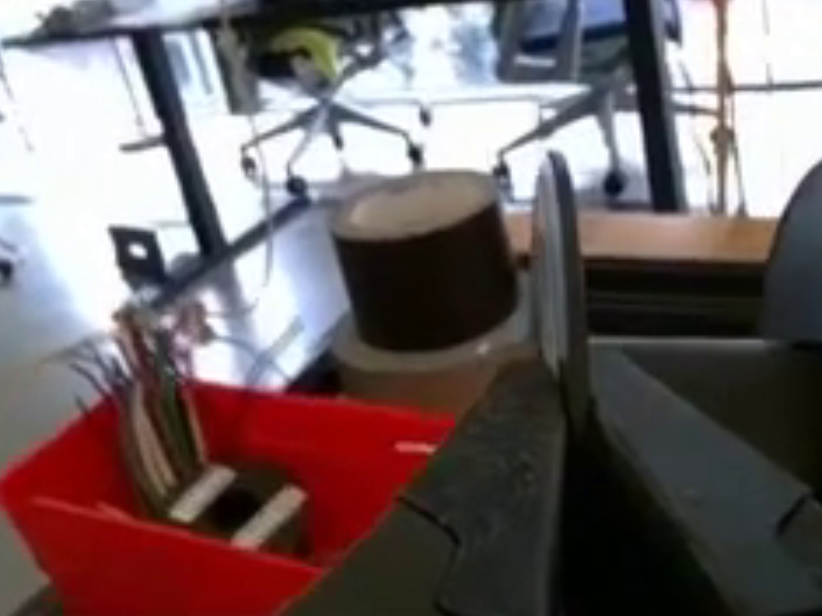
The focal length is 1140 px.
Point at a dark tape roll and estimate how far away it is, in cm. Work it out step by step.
Pixel: (421, 250)
Edge pixels: (343, 282), (510, 243)
Size in pixels = sqrt((510 - 343)^2 + (282 - 243)^2) = 171 px
Physical size ≈ 10.0 cm
Distance = focal length * physical size / size in pixels = 1140 * 10.0 / 171 = 66.7 cm
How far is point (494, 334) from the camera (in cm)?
66.1
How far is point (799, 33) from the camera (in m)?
3.34
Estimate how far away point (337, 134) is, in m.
3.70
